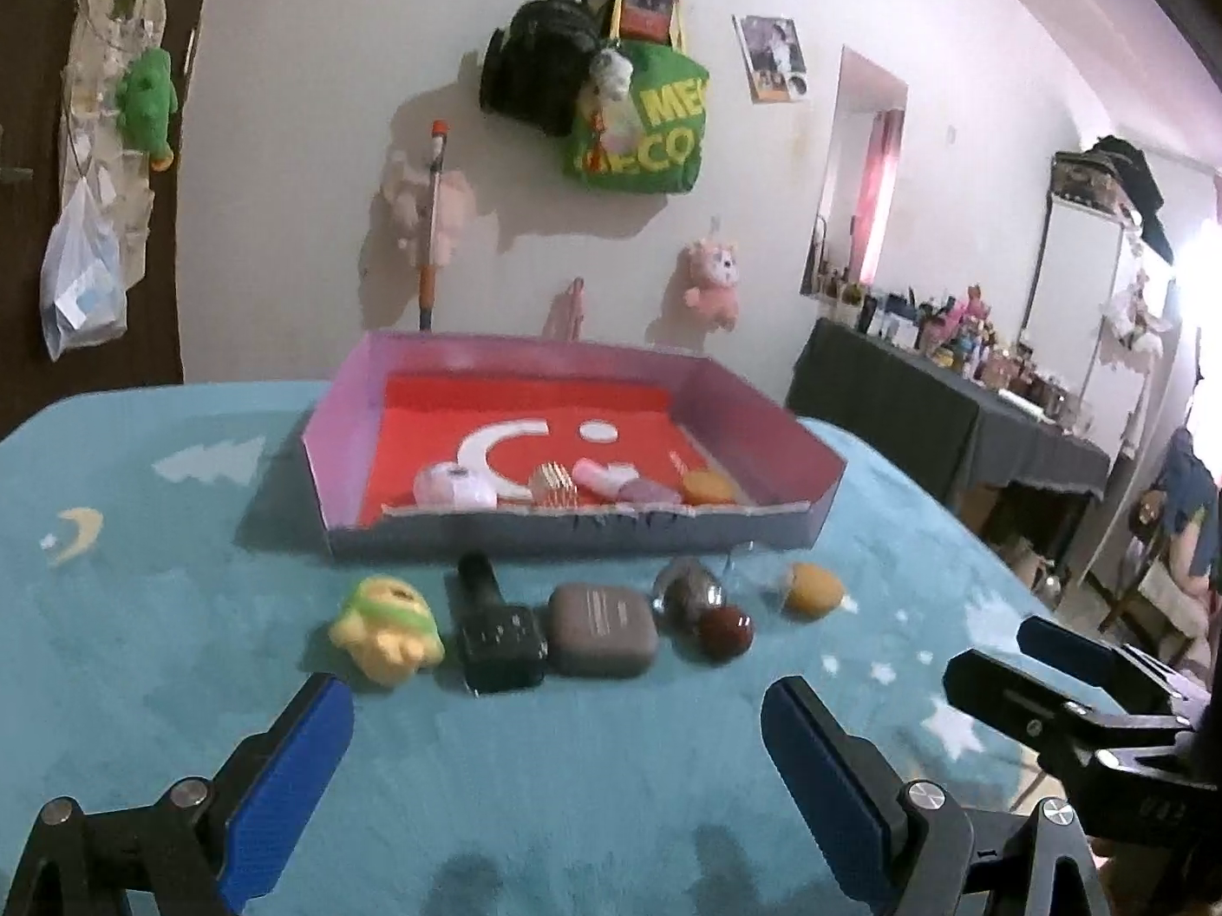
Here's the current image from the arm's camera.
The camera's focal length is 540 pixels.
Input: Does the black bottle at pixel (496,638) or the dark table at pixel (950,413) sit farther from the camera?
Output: The dark table is farther.
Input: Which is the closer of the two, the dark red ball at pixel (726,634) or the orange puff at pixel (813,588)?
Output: the dark red ball
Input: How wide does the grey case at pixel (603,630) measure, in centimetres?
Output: I'd put it at 4.9 centimetres.
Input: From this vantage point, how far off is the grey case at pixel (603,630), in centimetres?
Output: Around 22.9 centimetres.
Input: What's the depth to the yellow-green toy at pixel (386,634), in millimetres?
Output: About 195 millimetres from the camera.
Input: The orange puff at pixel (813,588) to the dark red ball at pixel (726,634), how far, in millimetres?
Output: 80 millimetres
